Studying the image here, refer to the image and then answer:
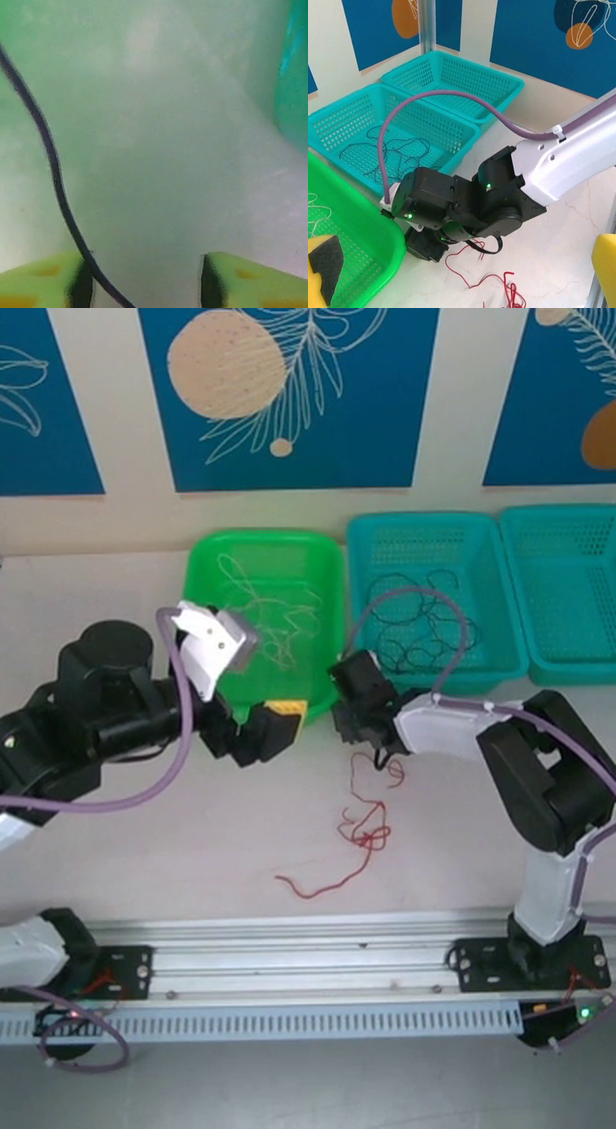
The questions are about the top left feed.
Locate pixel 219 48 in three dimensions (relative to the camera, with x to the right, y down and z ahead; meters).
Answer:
(0.019, -0.031, 0.115)

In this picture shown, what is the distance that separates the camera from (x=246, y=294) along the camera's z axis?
73 millimetres

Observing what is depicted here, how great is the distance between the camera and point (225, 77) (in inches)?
4.49

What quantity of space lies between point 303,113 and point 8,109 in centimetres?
8.3

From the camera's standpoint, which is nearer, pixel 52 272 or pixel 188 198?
pixel 52 272

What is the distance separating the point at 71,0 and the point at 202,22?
0.039 meters

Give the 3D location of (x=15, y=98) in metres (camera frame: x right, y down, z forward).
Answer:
(-0.038, -0.015, 0.109)

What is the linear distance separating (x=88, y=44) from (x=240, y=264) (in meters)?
0.071

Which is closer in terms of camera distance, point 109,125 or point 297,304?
point 297,304

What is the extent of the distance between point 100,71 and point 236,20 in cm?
4.3

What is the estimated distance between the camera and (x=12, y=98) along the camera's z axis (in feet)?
0.357

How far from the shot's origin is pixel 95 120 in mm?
110

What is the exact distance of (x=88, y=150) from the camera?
110 millimetres

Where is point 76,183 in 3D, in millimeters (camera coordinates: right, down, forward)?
(-21, 8, 109)

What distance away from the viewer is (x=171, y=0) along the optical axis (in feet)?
0.376

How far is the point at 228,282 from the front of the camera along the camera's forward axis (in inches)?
3.06

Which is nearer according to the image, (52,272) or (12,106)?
(52,272)

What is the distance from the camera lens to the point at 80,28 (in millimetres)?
112

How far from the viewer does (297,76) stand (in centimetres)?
11.5

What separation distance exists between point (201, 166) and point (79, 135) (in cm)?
3.5

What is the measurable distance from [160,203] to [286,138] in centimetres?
4.0
